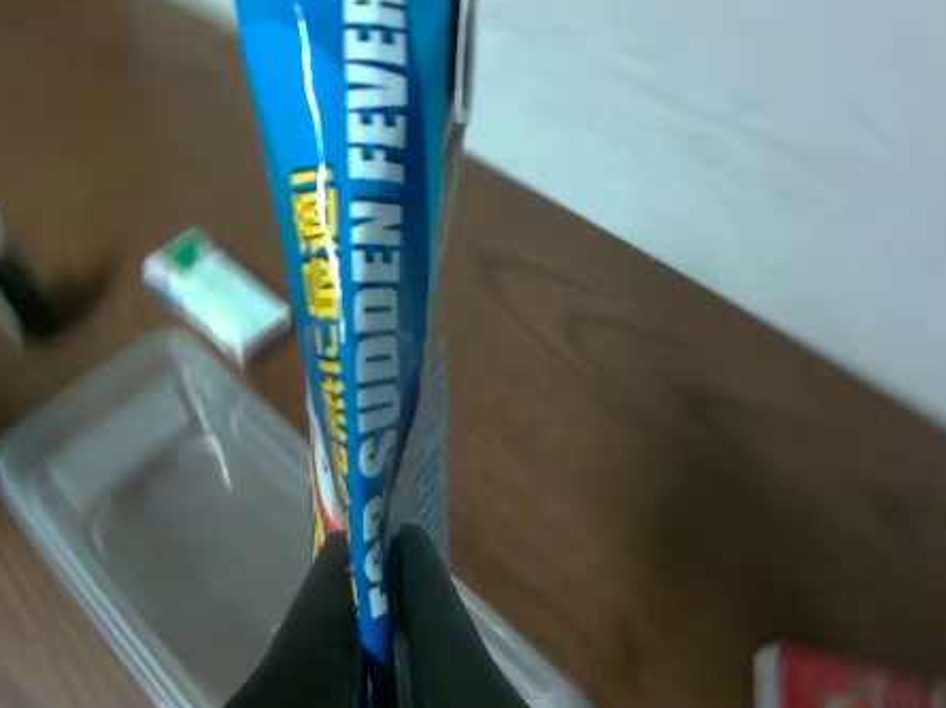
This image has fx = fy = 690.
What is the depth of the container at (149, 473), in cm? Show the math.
True size ≈ 17.3 cm
Edges: (77, 597), (296, 432)
Size in pixels = √((296 - 77)² + (597 - 432)²) = 274 px
Depth = focal length × true size / size in pixels = 690 × 17.3 / 274 = 43.6 cm
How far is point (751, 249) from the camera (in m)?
0.497
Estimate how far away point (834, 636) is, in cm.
40.2
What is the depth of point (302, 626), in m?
0.066
